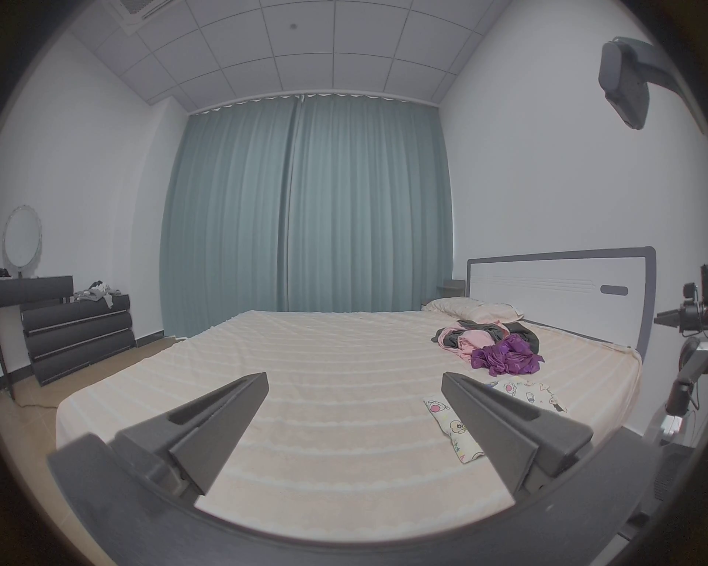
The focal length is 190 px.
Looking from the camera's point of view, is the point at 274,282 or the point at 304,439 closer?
the point at 304,439

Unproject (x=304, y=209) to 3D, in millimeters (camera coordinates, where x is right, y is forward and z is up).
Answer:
(-461, 1737, 701)

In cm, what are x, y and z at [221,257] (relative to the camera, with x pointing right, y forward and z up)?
(-129.4, 166.3, 25.8)

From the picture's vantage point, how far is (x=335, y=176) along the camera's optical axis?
175.0 cm

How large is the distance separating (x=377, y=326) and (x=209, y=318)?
5.569 ft

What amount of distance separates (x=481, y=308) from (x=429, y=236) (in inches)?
41.20

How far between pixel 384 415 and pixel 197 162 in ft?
9.151

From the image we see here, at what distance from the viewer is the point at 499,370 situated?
48.7cm

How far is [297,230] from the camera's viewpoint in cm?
173.8

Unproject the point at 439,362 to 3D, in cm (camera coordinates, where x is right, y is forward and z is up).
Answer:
(32.0, 63.5, -29.2)

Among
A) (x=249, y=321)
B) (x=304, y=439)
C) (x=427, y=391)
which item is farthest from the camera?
(x=249, y=321)

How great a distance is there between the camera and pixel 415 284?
1925 millimetres

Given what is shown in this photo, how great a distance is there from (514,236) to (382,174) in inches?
52.87

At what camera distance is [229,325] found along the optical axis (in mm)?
1036

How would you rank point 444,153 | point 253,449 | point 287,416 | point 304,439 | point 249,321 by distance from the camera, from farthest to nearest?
point 444,153 → point 249,321 → point 287,416 → point 304,439 → point 253,449

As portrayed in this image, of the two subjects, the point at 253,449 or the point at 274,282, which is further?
the point at 274,282

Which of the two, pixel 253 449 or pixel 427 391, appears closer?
pixel 253 449

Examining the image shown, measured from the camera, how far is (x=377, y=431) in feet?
1.083

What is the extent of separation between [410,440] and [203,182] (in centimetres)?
259.5

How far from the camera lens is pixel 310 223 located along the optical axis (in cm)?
174.8

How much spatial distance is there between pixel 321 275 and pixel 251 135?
1.790 metres

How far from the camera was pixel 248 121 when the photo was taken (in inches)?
64.19

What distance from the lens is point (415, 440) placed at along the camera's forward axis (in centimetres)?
29.7
